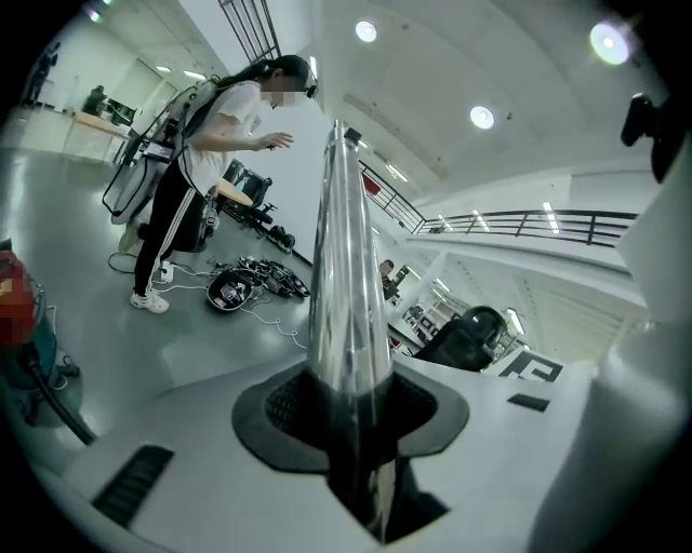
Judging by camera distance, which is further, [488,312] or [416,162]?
[416,162]

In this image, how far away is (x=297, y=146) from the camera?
3381 mm

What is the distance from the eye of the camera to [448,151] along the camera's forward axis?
4.094 m

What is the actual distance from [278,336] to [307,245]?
2.972 metres

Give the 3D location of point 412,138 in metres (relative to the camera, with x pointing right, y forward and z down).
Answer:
(2.452, 4.720, -4.894)

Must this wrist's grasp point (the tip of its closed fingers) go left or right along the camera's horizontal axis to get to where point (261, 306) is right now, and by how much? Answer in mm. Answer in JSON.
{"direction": "left", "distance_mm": 881}

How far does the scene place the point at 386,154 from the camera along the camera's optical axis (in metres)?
6.548

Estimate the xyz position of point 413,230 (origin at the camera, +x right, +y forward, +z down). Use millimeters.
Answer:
(2645, 5951, -1619)

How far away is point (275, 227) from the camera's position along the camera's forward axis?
3.600 metres

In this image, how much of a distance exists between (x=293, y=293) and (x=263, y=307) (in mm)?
639

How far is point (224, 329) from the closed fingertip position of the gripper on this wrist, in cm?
132.2

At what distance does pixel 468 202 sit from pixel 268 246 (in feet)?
20.804

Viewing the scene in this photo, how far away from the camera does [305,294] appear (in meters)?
2.397

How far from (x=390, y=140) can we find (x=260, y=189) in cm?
581.7

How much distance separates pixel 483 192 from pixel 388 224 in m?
3.321

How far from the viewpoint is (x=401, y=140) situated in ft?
16.939

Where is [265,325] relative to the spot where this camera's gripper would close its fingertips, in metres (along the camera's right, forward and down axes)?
(-0.744, 1.263, 0.442)

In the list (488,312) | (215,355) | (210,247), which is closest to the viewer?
(488,312)

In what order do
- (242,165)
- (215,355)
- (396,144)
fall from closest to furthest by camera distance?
(215,355) < (242,165) < (396,144)

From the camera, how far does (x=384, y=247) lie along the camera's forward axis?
6.632m

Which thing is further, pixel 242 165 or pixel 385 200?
pixel 385 200

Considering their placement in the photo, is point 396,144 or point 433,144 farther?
point 396,144

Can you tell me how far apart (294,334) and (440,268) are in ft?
11.038

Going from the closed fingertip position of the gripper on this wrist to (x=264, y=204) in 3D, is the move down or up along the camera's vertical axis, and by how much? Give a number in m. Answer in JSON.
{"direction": "up", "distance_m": 1.632}

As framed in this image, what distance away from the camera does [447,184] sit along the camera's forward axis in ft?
17.728

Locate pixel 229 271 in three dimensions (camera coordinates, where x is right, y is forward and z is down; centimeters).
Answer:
(-97.9, 121.2, -0.4)

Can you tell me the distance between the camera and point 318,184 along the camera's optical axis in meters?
3.690
